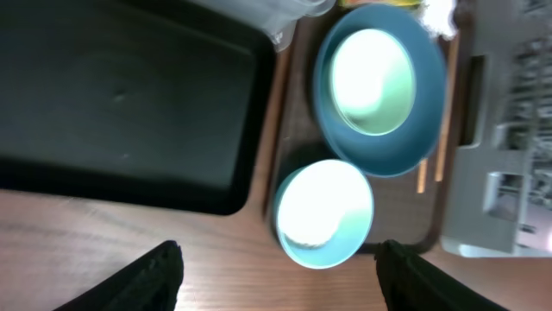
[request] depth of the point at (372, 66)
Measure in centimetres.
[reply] It's about 35.8 cm away.
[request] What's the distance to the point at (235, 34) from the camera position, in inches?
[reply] It's roughly 11.2 in from the lens.
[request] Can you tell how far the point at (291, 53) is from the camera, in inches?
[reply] The point at (291, 53) sits about 12.8 in away.
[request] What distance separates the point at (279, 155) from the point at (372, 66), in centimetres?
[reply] It's about 16.9 cm.
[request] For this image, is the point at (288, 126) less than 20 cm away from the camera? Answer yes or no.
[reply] No.
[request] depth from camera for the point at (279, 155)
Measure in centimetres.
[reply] I'd say 32.2 cm.
